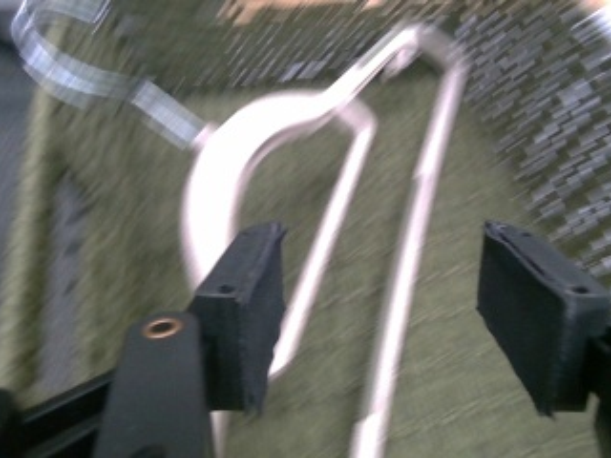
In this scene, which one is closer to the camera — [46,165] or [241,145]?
[46,165]

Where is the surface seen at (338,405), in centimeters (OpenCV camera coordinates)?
(1.8, 9.1, 21.3)

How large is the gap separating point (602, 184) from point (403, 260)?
115 mm

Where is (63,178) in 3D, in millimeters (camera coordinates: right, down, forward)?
(-90, -19, 162)

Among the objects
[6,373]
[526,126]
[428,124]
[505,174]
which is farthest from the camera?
[428,124]

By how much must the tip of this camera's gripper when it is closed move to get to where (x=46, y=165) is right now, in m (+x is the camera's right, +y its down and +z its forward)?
(-0.107, -0.029, 0.036)

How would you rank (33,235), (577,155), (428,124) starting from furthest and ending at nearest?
(428,124), (577,155), (33,235)

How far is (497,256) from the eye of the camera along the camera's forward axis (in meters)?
0.090

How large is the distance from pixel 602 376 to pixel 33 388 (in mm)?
141

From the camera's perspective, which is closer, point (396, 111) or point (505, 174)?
point (505, 174)

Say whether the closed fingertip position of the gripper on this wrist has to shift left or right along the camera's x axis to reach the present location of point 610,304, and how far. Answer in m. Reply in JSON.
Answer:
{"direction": "right", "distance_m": 0.032}

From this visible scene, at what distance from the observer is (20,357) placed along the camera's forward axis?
0.118 m

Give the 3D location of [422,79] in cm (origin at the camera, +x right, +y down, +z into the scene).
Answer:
(9.8, -12.4, 33.6)

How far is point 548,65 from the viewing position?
0.231 m

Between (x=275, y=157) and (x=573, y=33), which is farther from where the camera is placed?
(x=275, y=157)

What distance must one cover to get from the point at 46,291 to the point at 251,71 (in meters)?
0.227

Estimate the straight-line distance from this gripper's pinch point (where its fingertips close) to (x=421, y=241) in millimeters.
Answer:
160

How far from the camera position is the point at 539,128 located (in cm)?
24.9

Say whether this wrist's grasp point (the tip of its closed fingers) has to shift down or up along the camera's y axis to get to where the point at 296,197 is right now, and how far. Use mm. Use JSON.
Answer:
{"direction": "up", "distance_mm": 28}

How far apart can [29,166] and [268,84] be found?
212mm

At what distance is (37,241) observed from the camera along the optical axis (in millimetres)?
134

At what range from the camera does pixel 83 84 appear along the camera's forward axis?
0.200 m

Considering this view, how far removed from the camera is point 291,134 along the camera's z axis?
0.217 metres

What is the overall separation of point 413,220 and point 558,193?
8.9cm

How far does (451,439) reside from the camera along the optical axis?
0.668 ft

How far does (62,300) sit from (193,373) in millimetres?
111

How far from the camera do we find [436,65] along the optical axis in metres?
0.336
